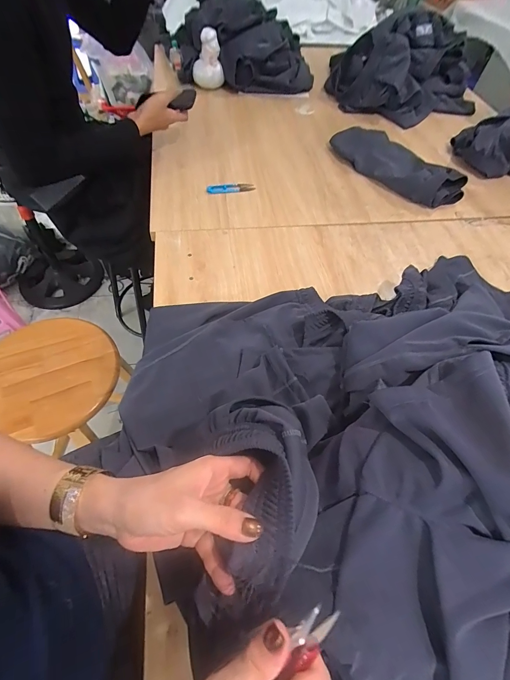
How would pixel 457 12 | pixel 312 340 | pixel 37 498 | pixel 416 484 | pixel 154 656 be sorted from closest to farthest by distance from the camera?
pixel 37 498 → pixel 416 484 → pixel 154 656 → pixel 312 340 → pixel 457 12

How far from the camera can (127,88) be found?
1.378 metres

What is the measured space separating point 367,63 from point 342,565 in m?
1.300

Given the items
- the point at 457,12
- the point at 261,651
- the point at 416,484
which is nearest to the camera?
the point at 261,651

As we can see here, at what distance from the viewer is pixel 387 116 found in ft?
3.446

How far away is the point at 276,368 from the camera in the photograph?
1.570ft

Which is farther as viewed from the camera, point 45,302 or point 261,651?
point 45,302

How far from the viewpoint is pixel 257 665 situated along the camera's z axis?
0.201 meters

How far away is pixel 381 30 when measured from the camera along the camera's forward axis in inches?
40.86

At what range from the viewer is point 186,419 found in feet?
1.533

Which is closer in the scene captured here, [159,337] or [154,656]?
[154,656]

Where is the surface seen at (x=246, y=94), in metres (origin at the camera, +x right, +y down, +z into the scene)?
(-0.031, -0.816, 1.084)

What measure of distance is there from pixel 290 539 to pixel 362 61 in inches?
51.17

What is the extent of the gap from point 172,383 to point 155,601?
0.260m

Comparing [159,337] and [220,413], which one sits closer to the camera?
[220,413]

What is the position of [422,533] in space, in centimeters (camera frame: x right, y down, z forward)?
(14.8, 17.2, 30.5)

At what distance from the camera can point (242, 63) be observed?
40.41 inches

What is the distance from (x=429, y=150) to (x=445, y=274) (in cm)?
55.9

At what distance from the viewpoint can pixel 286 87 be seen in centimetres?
108.7

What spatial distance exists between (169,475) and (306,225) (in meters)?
0.651

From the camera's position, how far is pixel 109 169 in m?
1.009

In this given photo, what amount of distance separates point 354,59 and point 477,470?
1.220 meters

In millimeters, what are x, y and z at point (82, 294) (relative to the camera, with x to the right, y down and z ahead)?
(-828, -219, 1554)
